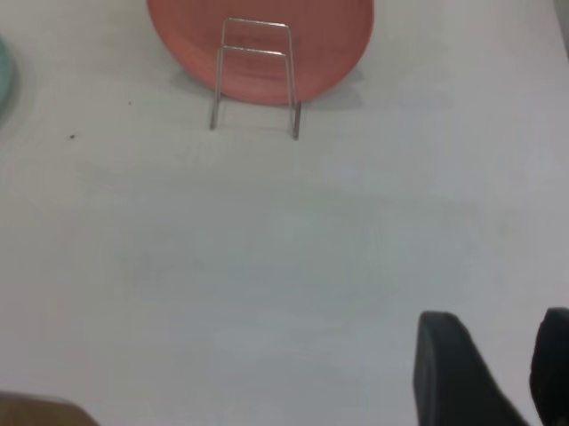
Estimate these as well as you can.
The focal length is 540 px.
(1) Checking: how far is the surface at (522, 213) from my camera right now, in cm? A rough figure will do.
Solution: The z-distance from the camera to the surface at (522, 213) is 51 centimetres.
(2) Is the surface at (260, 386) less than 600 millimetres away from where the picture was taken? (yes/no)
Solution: Yes
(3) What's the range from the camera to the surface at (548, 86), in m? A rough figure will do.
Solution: The z-distance from the camera to the surface at (548, 86) is 0.60 metres.
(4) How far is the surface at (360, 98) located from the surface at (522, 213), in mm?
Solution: Going straight from the surface at (360, 98) to the surface at (522, 213) covers 199 millimetres.
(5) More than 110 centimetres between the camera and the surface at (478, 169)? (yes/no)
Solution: No
